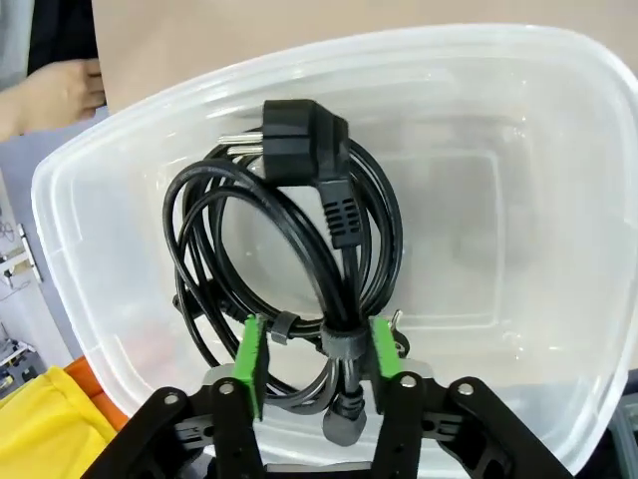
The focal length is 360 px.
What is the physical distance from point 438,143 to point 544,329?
148 millimetres

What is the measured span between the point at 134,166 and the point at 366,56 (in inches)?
8.63

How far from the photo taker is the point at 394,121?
0.209 m

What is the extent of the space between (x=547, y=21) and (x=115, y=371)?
39.1 cm

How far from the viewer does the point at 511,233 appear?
0.206 metres

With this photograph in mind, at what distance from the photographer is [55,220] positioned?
205 mm

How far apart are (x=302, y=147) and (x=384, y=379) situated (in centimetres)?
8.3

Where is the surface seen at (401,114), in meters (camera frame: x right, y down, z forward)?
(0.051, -0.080, 0.206)

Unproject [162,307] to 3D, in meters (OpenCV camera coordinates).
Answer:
(-0.140, 0.056, 0.301)

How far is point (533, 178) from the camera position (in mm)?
190

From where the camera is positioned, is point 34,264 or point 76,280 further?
point 34,264

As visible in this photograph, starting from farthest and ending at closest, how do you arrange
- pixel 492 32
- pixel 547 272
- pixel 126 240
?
pixel 126 240 > pixel 547 272 > pixel 492 32

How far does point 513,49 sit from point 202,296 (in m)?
0.198

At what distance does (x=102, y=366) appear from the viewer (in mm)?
238

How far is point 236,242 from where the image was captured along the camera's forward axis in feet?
0.917

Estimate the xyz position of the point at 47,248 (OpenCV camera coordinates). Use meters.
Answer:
(-0.192, 0.002, 0.205)

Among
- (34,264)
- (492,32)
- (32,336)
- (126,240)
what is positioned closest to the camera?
(492,32)

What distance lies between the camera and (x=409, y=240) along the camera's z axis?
23.3 centimetres

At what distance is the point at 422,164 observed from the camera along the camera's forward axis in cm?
21.3

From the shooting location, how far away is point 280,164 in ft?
0.418

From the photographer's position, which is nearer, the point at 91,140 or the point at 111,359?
the point at 91,140

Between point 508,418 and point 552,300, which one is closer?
point 508,418

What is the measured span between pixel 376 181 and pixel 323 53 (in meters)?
0.071
